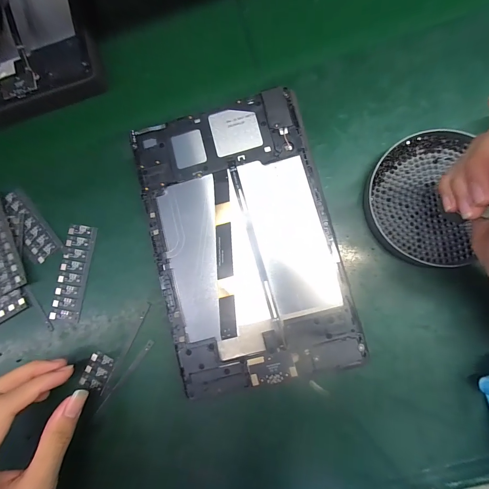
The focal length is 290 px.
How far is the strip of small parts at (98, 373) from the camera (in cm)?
27.9
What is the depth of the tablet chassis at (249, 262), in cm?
25.2
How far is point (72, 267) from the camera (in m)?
0.291
